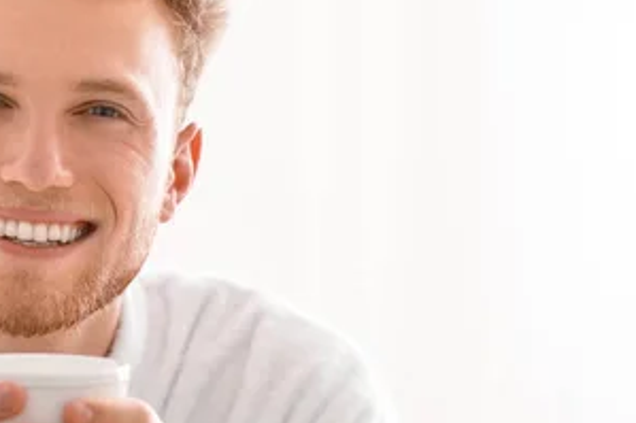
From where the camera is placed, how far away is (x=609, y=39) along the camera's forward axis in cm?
350

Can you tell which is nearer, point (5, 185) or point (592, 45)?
point (5, 185)

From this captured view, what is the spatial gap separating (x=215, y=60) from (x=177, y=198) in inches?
84.1

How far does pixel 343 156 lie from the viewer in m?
3.87

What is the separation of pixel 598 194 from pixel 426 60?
0.58 meters

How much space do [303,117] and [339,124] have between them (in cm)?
9

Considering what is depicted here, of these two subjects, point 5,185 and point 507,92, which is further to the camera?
point 507,92

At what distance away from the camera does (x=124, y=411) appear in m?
1.08

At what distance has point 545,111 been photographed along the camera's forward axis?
11.9 feet

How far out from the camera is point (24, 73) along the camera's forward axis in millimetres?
1482

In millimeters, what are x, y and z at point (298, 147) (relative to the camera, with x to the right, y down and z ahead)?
(-47, -157, 3881)

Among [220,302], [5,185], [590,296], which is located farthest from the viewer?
[590,296]

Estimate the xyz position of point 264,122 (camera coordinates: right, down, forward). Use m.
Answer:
(-0.13, -0.22, 3.89)

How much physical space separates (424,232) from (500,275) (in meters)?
0.23

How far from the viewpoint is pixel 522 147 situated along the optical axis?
12.1 ft

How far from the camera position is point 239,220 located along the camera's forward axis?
12.8 feet

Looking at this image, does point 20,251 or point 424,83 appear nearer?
point 20,251

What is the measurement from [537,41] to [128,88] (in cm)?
224

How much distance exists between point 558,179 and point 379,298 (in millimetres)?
544

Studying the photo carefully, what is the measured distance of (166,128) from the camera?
1617 millimetres

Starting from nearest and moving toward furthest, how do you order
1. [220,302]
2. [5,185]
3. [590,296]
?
1. [5,185]
2. [220,302]
3. [590,296]

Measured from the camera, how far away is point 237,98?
12.8ft

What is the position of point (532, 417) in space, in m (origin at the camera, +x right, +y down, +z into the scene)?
(0.49, 0.47, 3.62)
